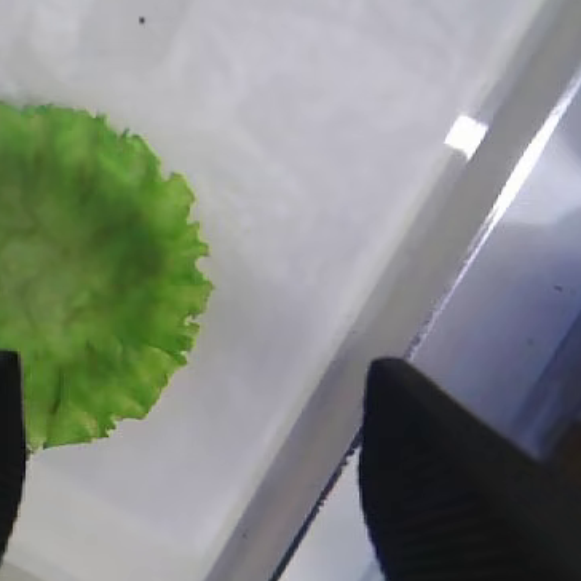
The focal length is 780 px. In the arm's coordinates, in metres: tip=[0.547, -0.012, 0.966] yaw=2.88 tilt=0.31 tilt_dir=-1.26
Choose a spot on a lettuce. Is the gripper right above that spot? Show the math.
Lettuce: pixel (27, 230)
Spot straight below the gripper: (270, 258)
Gap right in the image ≈ -0.076 m
Gap up in the image ≈ 0.011 m
Image right, in the arm's axes = (cos(yaw), sin(yaw)) = (cos(2.88), sin(2.88)) = (-0.966, 0.259)
Image up, in the arm's axes = (-sin(yaw), cos(yaw)) = (-0.259, -0.966)
Move = gap right * image right + gap up * image up = -0.076 * (-0.966, 0.259) + 0.011 * (-0.259, -0.966) = (0.071, -0.030) m
Target = tip + move = (0.547, -0.012) + (0.071, -0.030) = (0.618, -0.042) m
Distance to move = sqrt(0.071^2 + (-0.030)^2) = 0.077 m
Lined up (within 0.02 m)? 0.077 >= 0.02, so no
